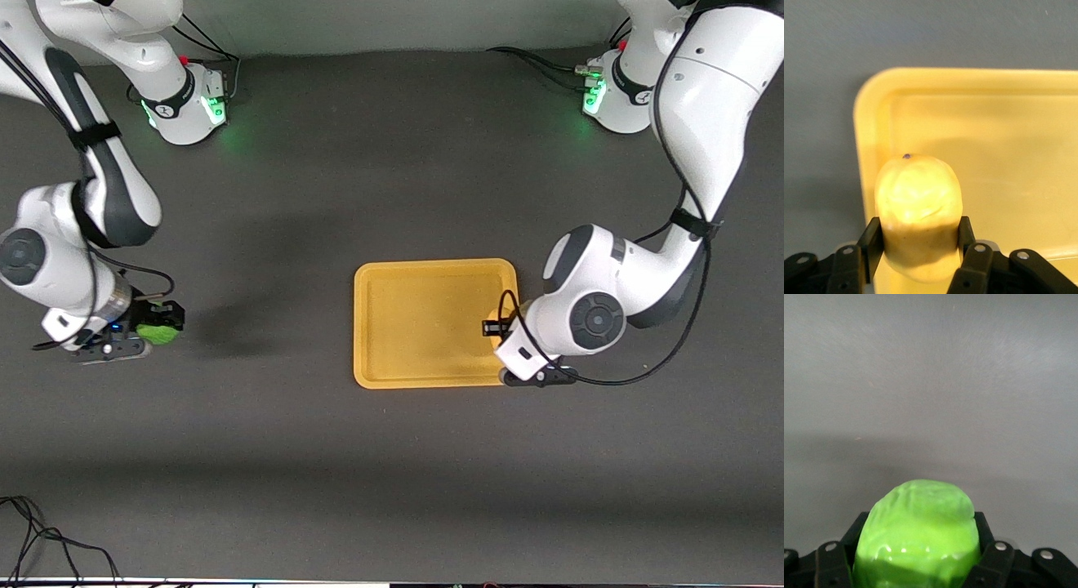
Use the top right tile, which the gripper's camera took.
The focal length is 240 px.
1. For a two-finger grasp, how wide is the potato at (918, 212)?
Around 4.9 cm, I'd say.
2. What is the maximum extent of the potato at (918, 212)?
close to 7.9 cm
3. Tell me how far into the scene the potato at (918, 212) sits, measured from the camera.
13.6 cm, roughly.
